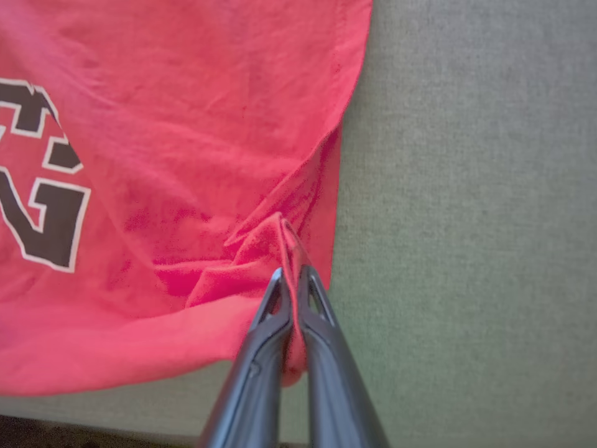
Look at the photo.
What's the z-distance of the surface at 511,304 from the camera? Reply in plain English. In camera coordinates, the surface at 511,304 has a depth of 140 millimeters.
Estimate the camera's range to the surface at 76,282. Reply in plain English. Seen from the camera, the surface at 76,282 lies at a depth of 141 millimeters.
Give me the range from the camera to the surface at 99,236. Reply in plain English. The camera is separated from the surface at 99,236 by 140 millimeters.
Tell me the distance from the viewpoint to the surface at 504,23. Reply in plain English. Measured from the camera, the surface at 504,23 is 147 millimeters away.
